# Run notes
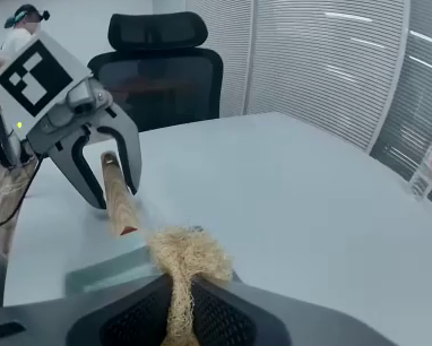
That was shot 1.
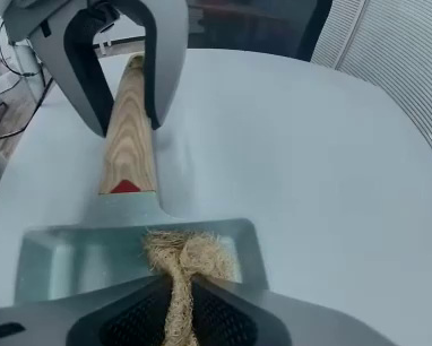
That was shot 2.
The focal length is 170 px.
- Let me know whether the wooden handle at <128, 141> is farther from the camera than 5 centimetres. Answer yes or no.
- yes
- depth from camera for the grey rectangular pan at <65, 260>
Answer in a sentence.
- From the viewpoint of this photo, the grey rectangular pan at <65, 260> is 9 centimetres away.
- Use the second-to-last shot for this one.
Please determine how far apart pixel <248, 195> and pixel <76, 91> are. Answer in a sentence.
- The 3D distance between pixel <248, 195> and pixel <76, 91> comes to 28 centimetres.
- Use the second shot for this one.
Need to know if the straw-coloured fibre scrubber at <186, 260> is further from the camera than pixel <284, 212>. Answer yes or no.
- no
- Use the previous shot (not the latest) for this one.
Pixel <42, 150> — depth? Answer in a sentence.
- Pixel <42, 150> sits 13 centimetres from the camera.
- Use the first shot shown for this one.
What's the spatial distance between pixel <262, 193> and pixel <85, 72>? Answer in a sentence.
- The distance of pixel <262, 193> from pixel <85, 72> is about 30 centimetres.
